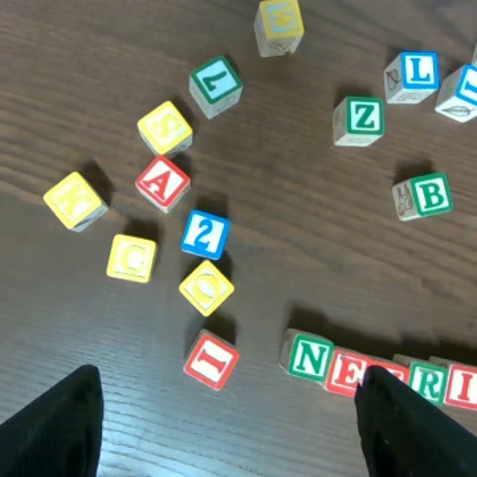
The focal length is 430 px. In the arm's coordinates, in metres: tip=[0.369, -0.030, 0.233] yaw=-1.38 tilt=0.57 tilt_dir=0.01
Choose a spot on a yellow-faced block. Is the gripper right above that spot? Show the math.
Yellow-faced block: pixel (207, 289)
Spot straight below the gripper: (188, 314)
Error right in the picture: about 0.011 m
Error up in the picture: about 0.020 m
Picture right, in the arm's axes = (cos(yaw), sin(yaw)) = (cos(-1.38), sin(-1.38)) = (0.190, -0.982)
Picture up, in the arm's axes = (-sin(yaw), cos(yaw)) = (0.982, 0.190)
Move = error right * picture right + error up * picture up = 0.011 * (0.190, -0.982) + 0.020 * (0.982, 0.190) = (0.022, -0.007) m
Goal = tip + move = (0.369, -0.030) + (0.022, -0.007) = (0.391, -0.037) m
Distance to move = sqrt(0.022^2 + (-0.007)^2) = 0.023 m
Lined up (within 0.02 m)? 0.023 >= 0.02, so no
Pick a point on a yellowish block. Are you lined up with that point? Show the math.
Yellowish block: pixel (74, 203)
Spot straight below the gripper: (188, 314)
Error right in the picture: about -0.083 m
Error up in the picture: about 0.079 m
Picture right, in the arm's axes = (cos(yaw), sin(yaw)) = (cos(-1.38), sin(-1.38)) = (0.190, -0.982)
Picture up, in the arm's axes = (-sin(yaw), cos(yaw)) = (0.982, 0.190)
Move = error right * picture right + error up * picture up = -0.083 * (0.190, -0.982) + 0.079 * (0.982, 0.190) = (0.062, 0.097) m
Goal = tip + move = (0.369, -0.030) + (0.062, 0.097) = (0.431, 0.067) m
Distance to move = sqrt(0.062^2 + 0.097^2) = 0.115 m
Lined up (within 0.02 m)? 0.115 >= 0.02, so no
